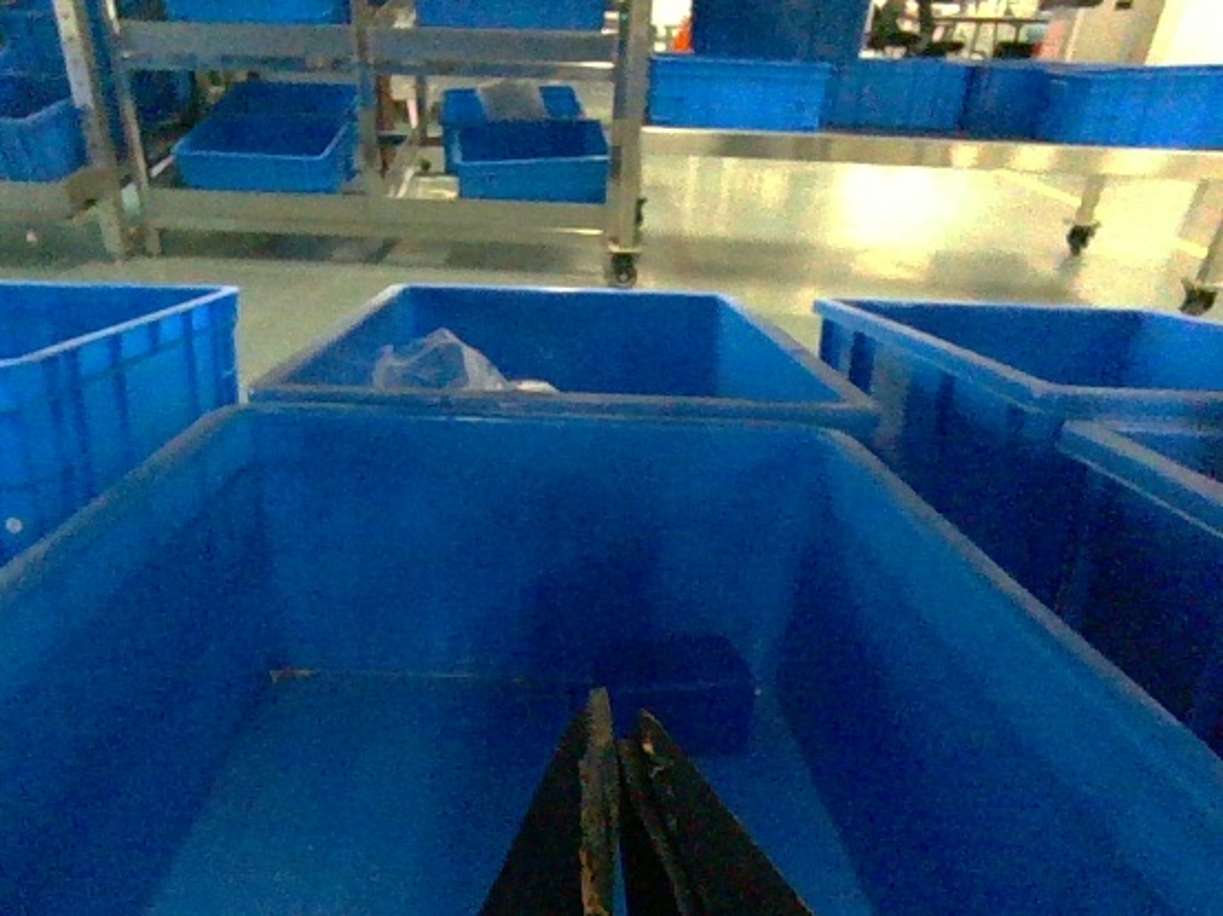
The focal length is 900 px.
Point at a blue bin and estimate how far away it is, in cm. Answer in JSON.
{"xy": [759, 370], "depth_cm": 70.7}
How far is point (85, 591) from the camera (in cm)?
30.1
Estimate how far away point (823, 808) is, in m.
0.41
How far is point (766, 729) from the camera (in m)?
0.47
